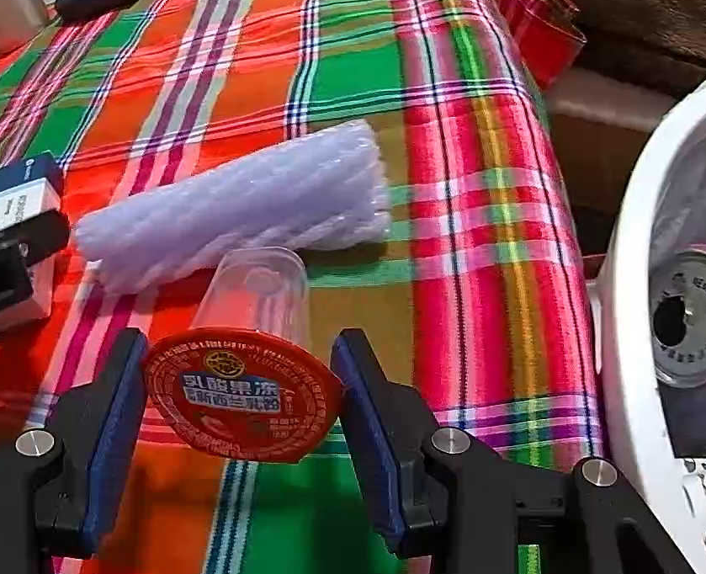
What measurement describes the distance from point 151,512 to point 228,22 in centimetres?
28.4

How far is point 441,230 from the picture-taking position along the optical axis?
173 millimetres

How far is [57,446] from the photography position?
7.0cm

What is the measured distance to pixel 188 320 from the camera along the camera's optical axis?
0.576 feet

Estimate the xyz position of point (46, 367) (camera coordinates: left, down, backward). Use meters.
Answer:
(0.117, 0.035, -0.175)

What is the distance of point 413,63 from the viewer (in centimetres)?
22.5

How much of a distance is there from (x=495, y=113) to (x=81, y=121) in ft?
0.76

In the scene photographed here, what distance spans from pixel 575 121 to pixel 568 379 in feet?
1.09

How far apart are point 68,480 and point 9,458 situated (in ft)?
0.03

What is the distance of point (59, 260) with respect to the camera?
0.677ft

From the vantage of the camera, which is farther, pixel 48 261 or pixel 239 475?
pixel 48 261

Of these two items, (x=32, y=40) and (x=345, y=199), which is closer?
(x=345, y=199)

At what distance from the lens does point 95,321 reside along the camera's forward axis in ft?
0.60

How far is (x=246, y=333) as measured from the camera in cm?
9.6

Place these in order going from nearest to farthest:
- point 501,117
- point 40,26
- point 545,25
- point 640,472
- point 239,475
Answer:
point 640,472
point 239,475
point 501,117
point 545,25
point 40,26

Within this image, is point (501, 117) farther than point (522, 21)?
No

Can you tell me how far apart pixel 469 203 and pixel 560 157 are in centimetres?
30.3

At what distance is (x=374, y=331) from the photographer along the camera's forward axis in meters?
0.16

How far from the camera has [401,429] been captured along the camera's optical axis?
0.09 metres

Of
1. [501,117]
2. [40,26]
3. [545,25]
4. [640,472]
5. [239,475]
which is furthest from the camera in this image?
[40,26]

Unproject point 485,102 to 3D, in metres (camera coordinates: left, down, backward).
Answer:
(-0.058, -0.073, -0.200)

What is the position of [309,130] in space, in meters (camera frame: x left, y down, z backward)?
(0.018, -0.067, -0.214)

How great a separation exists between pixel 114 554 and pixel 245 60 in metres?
0.25
